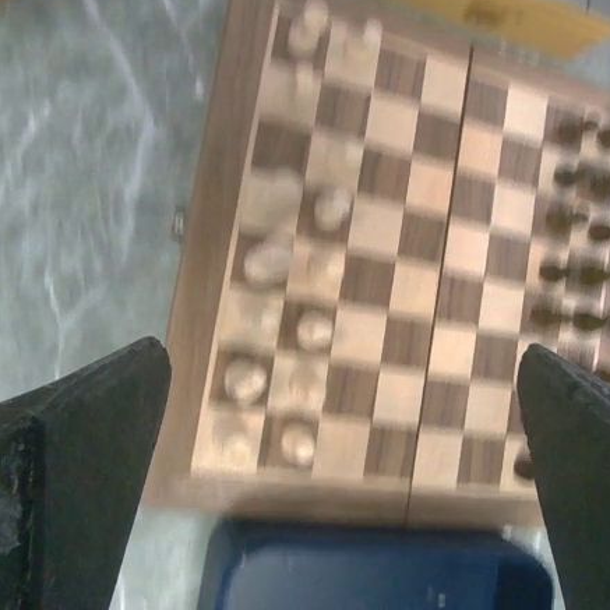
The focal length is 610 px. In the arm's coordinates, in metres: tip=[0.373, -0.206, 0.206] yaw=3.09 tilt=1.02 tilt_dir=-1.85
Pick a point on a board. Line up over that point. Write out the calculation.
Board: at (464, 145)
Where the gripper would land: (236, 340)
Error right in the image: about 0.131 m
Error up in the image: about 0.119 m
Image right, in the arm's axes = (cos(yaw), sin(yaw)) = (cos(3.09), sin(3.09)) = (-0.999, 0.052)
Image up, in the arm's axes = (-sin(yaw), cos(yaw)) = (-0.052, -0.999)
Move = error right * image right + error up * image up = 0.131 * (-0.999, 0.052) + 0.119 * (-0.052, -0.999) = (-0.137, -0.112) m
New position = tip + move = (0.373, -0.206) + (-0.137, -0.112) = (0.236, -0.318) m
Distance to move = sqrt((-0.137)^2 + (-0.112)^2) = 0.177 m
Lined up to begin with (within 0.02 m)? 0.177 >= 0.02, so no
